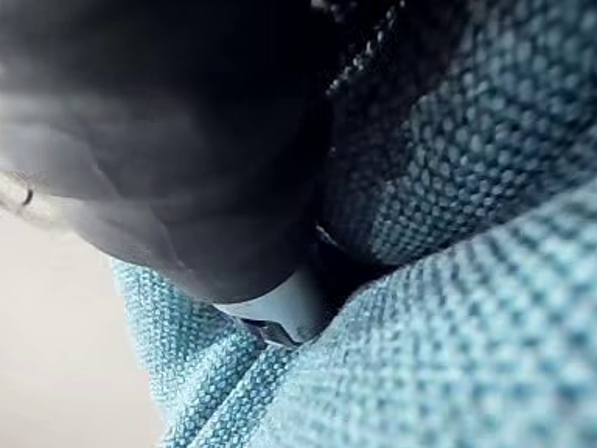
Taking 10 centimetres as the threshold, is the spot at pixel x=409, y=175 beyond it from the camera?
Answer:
No
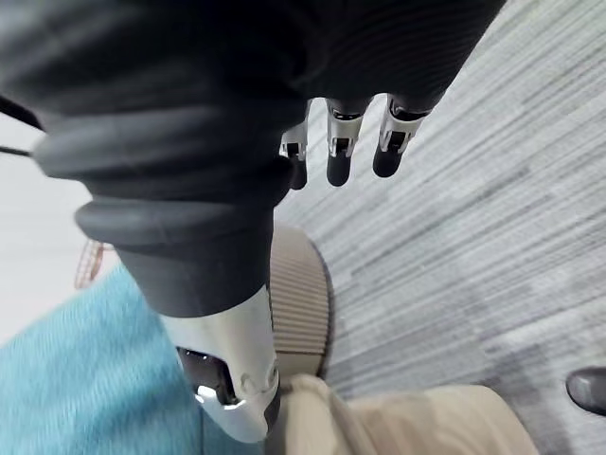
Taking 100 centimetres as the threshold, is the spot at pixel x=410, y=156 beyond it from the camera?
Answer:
No
